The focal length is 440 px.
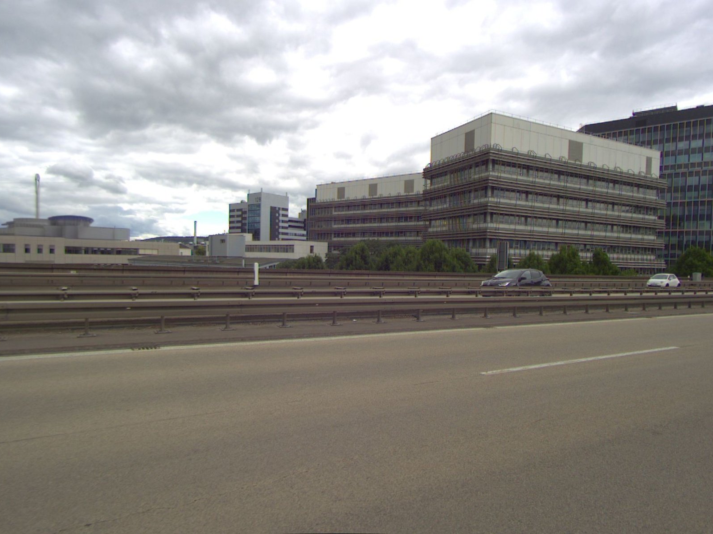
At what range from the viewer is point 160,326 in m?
8.66

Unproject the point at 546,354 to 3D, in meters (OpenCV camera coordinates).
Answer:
(3.33, 1.48, 7.85)

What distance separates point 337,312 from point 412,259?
3384cm

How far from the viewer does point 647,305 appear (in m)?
19.0

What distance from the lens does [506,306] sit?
49.9 ft

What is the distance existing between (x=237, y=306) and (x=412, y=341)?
12.1ft

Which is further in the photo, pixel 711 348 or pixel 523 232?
pixel 523 232

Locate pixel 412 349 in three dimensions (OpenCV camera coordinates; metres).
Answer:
(0.99, 1.41, 7.82)

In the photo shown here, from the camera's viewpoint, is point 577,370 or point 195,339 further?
point 195,339

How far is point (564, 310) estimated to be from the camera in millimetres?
15604

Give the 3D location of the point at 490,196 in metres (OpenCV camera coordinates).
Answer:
(22.95, -11.70, 76.61)

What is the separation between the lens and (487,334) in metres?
9.99

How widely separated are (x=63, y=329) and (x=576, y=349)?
960 cm

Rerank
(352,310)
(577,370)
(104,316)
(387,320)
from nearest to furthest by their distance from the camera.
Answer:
(577,370) → (104,316) → (387,320) → (352,310)

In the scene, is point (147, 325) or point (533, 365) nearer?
point (533, 365)

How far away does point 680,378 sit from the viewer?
6.39 m

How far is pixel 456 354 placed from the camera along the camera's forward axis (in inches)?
298

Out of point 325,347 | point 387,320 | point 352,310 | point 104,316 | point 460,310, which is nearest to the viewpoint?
point 325,347

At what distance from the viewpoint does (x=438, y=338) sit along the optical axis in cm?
907

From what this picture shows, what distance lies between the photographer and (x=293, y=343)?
8.09m

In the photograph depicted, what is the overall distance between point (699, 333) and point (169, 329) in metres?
12.5

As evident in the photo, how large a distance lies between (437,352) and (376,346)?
1.08m

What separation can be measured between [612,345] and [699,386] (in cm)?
310
